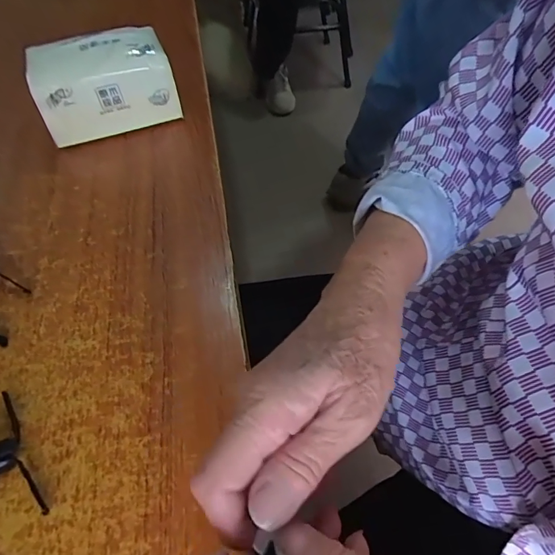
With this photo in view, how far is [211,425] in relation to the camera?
265mm

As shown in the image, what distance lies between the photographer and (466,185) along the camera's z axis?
0.924ft

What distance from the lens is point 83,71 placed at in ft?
1.320

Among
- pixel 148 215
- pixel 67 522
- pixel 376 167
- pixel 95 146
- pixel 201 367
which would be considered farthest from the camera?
pixel 376 167

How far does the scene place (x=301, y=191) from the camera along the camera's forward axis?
1576mm

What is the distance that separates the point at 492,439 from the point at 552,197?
164 mm

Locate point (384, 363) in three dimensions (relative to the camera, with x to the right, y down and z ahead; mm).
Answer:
(49, 39, 193)

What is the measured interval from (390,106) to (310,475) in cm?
93.7

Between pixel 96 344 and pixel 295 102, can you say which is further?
pixel 295 102

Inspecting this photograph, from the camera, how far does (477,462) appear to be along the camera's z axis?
279 mm

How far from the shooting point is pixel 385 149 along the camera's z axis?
41.52 inches

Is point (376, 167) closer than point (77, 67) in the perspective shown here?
No

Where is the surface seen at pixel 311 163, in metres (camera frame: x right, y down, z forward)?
(0.127, -0.422, 1.563)

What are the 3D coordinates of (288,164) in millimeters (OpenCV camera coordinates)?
(40, -408, 1524)

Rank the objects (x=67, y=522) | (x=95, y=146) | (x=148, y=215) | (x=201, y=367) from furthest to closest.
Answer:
(x=95, y=146), (x=148, y=215), (x=201, y=367), (x=67, y=522)

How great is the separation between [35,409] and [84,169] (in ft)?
0.803

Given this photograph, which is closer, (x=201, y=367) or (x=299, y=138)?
(x=201, y=367)

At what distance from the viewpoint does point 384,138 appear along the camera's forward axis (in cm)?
101.9

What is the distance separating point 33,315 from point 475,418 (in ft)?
1.071

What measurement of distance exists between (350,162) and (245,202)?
19.70 inches

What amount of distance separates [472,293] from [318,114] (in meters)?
1.339

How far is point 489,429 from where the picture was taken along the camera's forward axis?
0.904ft

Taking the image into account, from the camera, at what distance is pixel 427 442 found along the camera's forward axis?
33.7 cm
